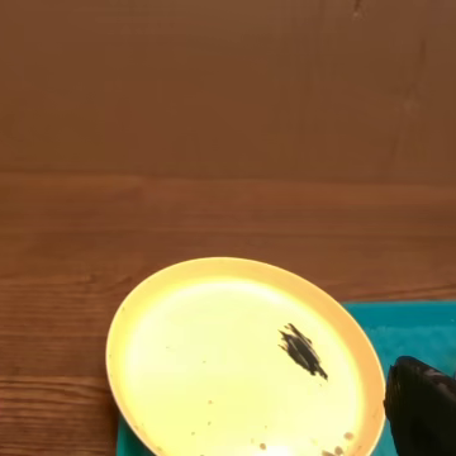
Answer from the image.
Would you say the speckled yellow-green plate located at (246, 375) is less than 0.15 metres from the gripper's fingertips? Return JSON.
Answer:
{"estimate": false}
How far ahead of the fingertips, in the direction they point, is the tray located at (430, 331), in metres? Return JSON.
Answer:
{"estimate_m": 0.201}
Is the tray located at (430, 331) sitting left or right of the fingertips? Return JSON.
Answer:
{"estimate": "right"}
